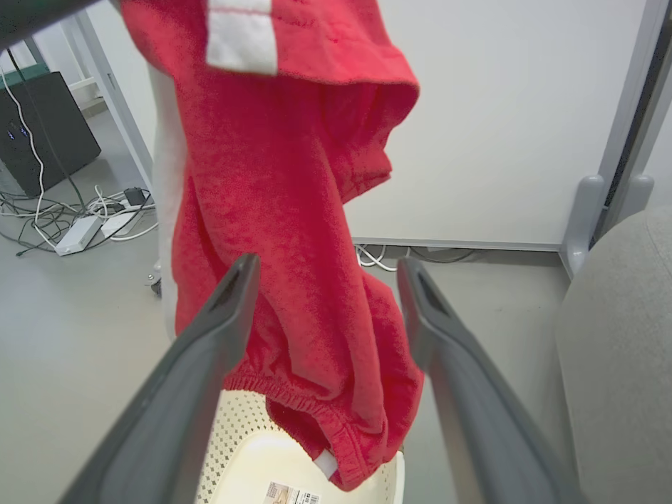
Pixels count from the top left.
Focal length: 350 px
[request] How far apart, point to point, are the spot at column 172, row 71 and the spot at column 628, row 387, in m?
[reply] 0.414
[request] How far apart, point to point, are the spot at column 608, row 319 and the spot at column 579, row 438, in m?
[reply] 0.140
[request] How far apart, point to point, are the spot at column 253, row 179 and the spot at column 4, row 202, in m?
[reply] 2.120
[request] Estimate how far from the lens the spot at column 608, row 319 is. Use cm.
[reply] 36.3
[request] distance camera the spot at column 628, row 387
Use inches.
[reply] 12.1
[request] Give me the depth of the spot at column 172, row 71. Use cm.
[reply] 9.6
